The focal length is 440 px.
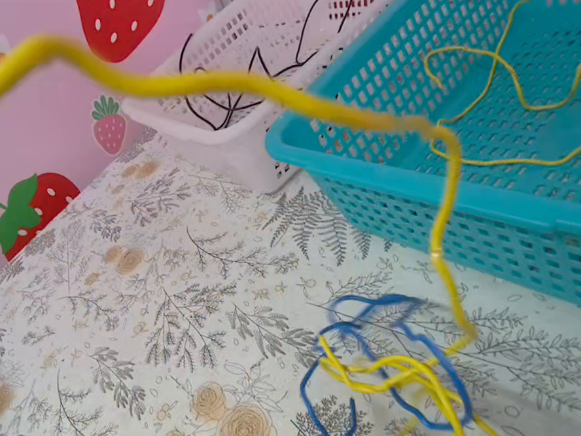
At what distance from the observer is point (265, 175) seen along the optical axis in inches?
17.54

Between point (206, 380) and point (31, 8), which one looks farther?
point (31, 8)

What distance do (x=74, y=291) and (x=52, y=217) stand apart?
10.86 inches

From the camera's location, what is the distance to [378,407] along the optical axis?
11.44 inches

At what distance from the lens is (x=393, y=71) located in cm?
42.1

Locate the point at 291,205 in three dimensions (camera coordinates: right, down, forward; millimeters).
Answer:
(-4, -10, 458)

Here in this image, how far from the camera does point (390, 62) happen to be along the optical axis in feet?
1.377

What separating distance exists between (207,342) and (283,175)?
7.15 inches

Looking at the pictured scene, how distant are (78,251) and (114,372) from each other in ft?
0.748

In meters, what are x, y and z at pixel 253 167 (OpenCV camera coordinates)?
(-0.039, -0.044, 0.433)

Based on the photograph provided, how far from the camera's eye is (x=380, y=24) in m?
0.411

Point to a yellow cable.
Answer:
(33, 50)

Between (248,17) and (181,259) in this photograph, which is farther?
(248,17)

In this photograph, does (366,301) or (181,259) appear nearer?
(366,301)

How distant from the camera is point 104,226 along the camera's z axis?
1.838ft

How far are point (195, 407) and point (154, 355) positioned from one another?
0.239 ft

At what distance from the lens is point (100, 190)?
2.101 ft

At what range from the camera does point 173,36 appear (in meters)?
0.804
